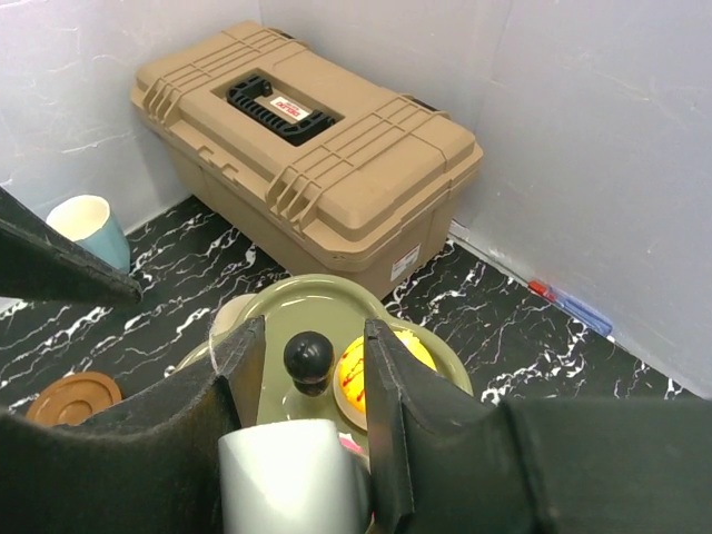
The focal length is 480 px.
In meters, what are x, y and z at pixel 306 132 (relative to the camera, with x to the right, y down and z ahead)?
(-0.057, -0.154, 0.554)

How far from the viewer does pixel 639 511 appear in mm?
30

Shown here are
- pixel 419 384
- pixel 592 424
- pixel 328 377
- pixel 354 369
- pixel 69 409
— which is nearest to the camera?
pixel 592 424

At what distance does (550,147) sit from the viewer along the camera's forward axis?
0.579 meters

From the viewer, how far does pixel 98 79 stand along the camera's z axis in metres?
0.635

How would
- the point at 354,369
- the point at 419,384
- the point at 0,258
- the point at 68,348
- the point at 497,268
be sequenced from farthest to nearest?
the point at 497,268
the point at 68,348
the point at 354,369
the point at 0,258
the point at 419,384

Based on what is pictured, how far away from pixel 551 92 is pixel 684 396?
15.54 inches

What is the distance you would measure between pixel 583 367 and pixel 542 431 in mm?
647

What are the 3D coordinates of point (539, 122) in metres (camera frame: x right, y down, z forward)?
(0.214, -0.169, 0.574)

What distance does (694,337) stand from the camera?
572 millimetres

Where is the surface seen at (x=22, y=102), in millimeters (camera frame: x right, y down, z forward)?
(-413, -203, 579)

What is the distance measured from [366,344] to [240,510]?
54 mm

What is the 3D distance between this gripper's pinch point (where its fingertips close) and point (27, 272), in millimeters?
116

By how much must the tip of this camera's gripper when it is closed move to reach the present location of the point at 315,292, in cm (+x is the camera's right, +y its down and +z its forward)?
(-1.8, 0.0, 22.6)

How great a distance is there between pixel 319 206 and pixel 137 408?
42.0 centimetres

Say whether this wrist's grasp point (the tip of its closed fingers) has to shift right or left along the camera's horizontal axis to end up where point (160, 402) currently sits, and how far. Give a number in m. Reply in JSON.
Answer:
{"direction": "left", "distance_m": 0.020}

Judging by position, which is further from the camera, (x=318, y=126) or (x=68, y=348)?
(x=68, y=348)

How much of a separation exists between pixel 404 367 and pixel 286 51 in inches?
25.73

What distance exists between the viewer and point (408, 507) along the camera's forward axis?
68 millimetres

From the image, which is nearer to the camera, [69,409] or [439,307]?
[69,409]

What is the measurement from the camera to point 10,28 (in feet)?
1.741

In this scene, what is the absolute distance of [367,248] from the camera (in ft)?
1.591

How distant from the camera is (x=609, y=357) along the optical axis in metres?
0.619

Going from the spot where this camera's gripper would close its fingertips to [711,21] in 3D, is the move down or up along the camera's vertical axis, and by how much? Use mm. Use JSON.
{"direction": "up", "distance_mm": 226}

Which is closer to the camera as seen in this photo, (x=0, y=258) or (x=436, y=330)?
(x=0, y=258)

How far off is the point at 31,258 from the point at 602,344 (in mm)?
642

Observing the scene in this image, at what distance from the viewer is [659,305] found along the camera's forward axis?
584mm
